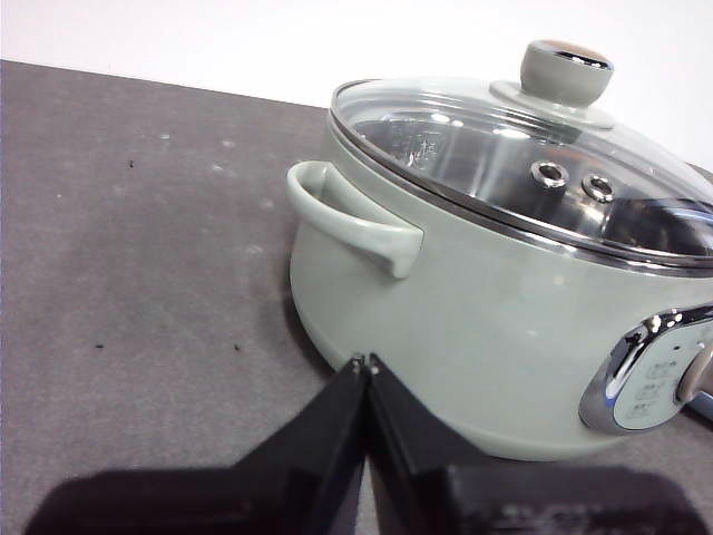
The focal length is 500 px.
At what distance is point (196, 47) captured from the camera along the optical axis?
691 mm

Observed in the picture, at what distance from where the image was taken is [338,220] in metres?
0.212

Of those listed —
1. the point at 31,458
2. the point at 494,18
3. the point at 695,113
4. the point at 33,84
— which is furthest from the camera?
the point at 695,113

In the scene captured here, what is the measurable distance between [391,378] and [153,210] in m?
0.354

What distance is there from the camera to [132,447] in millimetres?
237

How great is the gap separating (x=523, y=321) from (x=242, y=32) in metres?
0.638

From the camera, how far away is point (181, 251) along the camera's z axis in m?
0.373

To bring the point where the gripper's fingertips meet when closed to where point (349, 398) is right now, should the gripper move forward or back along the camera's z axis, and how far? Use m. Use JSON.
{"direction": "back", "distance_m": 0.028}

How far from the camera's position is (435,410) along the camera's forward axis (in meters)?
0.248

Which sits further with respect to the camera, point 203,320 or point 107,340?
point 203,320

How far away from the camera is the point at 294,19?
707 mm

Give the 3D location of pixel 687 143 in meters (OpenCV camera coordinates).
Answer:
(0.675, -0.261, 1.061)

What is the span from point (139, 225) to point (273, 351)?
164mm

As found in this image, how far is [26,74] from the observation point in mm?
606

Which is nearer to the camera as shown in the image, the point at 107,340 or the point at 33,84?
the point at 107,340

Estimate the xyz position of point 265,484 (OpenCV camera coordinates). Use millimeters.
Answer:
(-11, 23, 55)

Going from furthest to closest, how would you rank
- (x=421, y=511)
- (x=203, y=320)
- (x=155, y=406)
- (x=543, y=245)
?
(x=203, y=320)
(x=155, y=406)
(x=543, y=245)
(x=421, y=511)

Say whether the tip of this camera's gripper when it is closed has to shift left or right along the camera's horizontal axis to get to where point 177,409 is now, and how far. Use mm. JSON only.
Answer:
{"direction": "left", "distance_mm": 95}

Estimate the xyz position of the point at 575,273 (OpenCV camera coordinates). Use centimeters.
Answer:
(8.3, 0.2, 20.1)

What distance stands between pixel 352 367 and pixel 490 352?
121 millimetres

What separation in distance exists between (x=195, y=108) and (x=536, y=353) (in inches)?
21.97

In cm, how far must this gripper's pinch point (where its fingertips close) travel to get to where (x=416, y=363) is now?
11.6

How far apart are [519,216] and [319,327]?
0.131 metres

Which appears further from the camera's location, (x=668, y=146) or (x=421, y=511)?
(x=668, y=146)

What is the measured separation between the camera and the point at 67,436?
9.20 inches

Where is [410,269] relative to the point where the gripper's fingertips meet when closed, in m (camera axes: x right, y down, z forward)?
(0.021, -0.026, 0.094)

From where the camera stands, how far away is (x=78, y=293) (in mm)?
313
